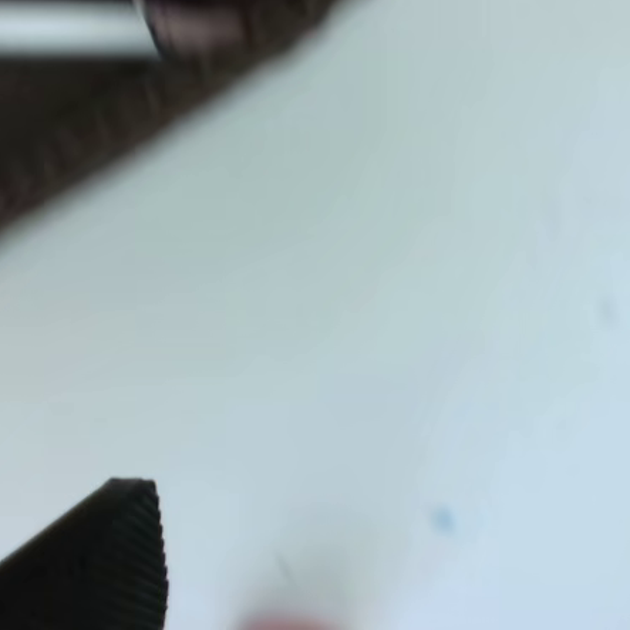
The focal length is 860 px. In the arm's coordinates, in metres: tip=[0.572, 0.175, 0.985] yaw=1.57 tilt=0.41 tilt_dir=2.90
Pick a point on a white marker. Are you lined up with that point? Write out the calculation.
White marker: pixel (46, 29)
Spot straight below the gripper: (361, 360)
Gap right in the picture ≈ -0.128 m
Gap up in the picture ≈ 0.140 m
Picture right, in the arm's axes = (cos(yaw), sin(yaw)) = (cos(1.57), sin(1.57)) = (0.001, 1.000)
Picture up, in the arm's axes = (-sin(yaw), cos(yaw)) = (-1.000, 0.001)
Move = gap right × picture right + gap up × picture up = -0.128 × (0.001, 1.000) + 0.140 × (-1.000, 0.001) = (-0.140, -0.128) m
Goal = tip + move = (0.572, 0.175) + (-0.140, -0.128) = (0.432, 0.047) m
Length of the move = √((-0.140)² + (-0.128)²) = 0.190 m
Lined up (within 0.02 m)? 0.190 ≥ 0.02, so no
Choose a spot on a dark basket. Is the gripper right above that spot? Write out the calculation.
Dark basket: pixel (39, 145)
Spot straight below the gripper: (361, 360)
Gap right in the picture ≈ -0.133 m
Gap up in the picture ≈ 0.093 m
Picture right, in the arm's axes = (cos(yaw), sin(yaw)) = (cos(1.57), sin(1.57)) = (0.001, 1.000)
Picture up, in the arm's axes = (-sin(yaw), cos(yaw)) = (-1.000, 0.001)
Move = gap right × picture right + gap up × picture up = -0.133 × (0.001, 1.000) + 0.093 × (-1.000, 0.001) = (-0.093, -0.133) m
Goal = tip + move = (0.572, 0.175) + (-0.093, -0.133) = (0.479, 0.042) m
Length of the move = √((-0.093)² + (-0.133)²) = 0.162 m
Lined up (within 0.02 m)? 0.162 ≥ 0.02, so no
